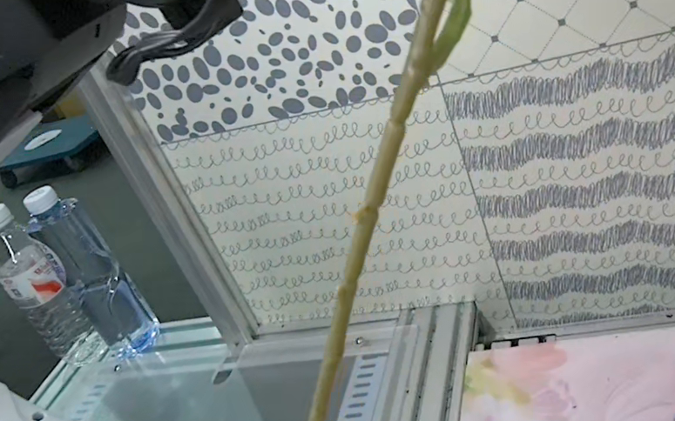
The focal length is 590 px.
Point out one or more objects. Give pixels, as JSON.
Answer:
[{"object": "stem", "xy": [382, 173]}]

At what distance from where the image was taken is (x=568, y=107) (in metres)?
0.49

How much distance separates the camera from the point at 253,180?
65.8 cm

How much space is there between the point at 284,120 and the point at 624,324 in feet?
1.30

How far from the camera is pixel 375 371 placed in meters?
0.65

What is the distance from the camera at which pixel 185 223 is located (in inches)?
28.09

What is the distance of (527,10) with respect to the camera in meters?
0.46

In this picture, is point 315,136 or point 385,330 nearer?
point 315,136

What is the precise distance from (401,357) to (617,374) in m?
0.22

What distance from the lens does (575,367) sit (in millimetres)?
546

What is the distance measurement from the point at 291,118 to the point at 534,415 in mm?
347

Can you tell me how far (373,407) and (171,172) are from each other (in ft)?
1.05

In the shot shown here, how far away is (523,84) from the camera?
49.4 centimetres

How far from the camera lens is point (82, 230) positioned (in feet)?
2.60

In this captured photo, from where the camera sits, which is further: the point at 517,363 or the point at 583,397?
the point at 517,363

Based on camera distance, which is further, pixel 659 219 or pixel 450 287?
pixel 450 287

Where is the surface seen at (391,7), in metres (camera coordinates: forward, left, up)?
(0.492, -0.048, 0.166)

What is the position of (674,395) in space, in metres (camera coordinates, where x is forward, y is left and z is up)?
(0.479, -0.288, -0.147)
